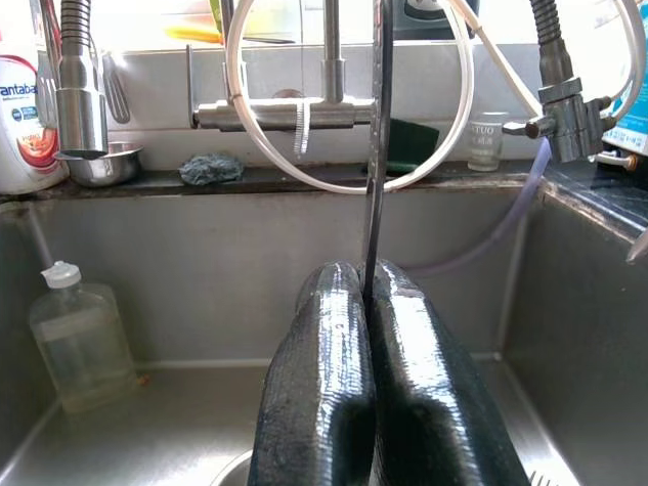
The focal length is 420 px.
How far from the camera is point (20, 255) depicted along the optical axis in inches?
16.22

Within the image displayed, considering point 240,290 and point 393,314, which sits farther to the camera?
point 240,290

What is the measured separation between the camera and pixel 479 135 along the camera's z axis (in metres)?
0.417

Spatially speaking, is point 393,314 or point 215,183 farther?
point 215,183

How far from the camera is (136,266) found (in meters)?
0.462

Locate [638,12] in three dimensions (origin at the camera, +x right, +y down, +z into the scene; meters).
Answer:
(0.223, -0.164, 0.284)

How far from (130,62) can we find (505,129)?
0.382 metres

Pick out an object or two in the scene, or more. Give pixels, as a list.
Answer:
- clear bottle (80,339)
- thin dark utensil (375,151)

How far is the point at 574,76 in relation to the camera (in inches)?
10.13

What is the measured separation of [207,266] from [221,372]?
5.39 inches

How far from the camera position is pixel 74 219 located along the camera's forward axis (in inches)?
17.13

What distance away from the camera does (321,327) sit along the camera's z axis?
0.217 feet

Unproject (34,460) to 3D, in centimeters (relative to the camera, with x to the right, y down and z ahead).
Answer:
(-28.6, 21.5, 40.0)

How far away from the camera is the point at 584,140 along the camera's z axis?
0.267 meters

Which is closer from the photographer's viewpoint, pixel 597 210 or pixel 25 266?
pixel 597 210

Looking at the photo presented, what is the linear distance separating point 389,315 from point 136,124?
461 millimetres

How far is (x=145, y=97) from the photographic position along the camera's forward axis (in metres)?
0.440

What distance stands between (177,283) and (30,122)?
221 millimetres
